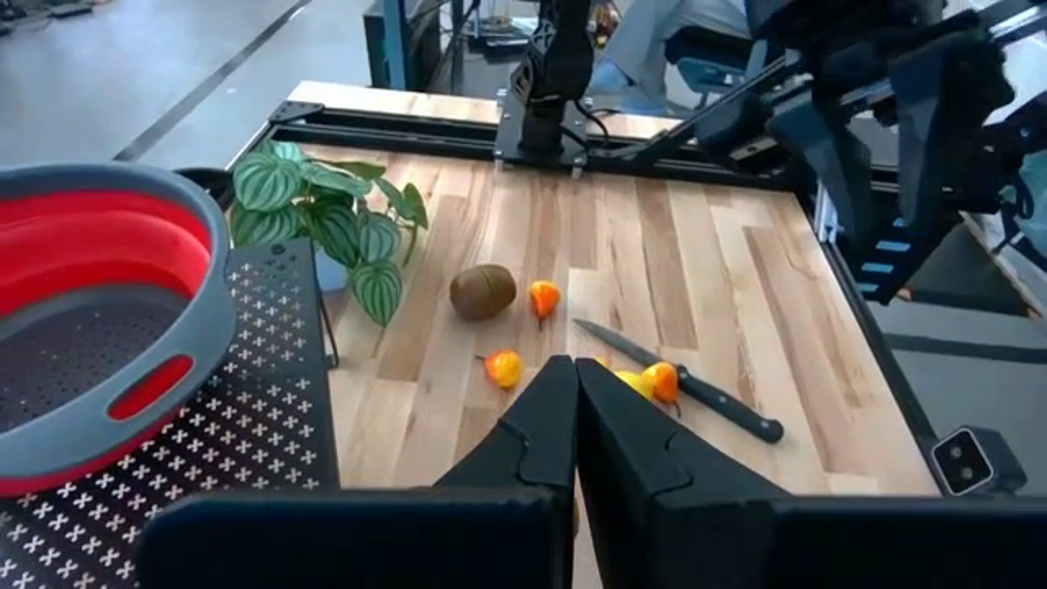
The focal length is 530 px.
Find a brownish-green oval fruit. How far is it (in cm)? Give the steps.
Position in the image: (481, 285)
Endpoints: (450, 292), (516, 292)
Size in pixels = 516 − 450 = 66 px
Actual size ≈ 6.4 cm
Depth = focal length × actual size ÷ size in pixels = 530 × 6.4 ÷ 66 = 51.4 cm
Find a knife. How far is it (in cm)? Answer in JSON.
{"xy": [764, 427], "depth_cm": 45.6}
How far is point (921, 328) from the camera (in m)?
1.845
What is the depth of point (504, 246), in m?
0.616
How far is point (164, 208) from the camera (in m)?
0.309
